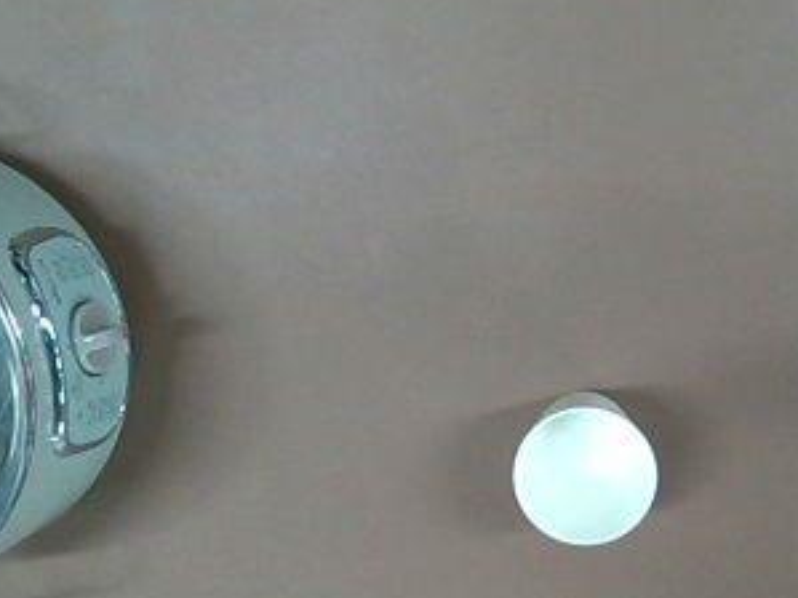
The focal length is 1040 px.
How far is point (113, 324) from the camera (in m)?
0.57
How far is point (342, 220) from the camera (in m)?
0.62
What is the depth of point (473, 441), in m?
0.64
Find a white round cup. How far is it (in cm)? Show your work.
Location: (585, 476)
Opposite edges: (537, 425), (637, 525)
Apparent size = √((637 - 537)² + (525 - 425)²) = 141 px
Physical size ≈ 7.5 cm
Distance = focal length × physical size / apparent size = 1040 × 7.5 / 141 = 55.3 cm
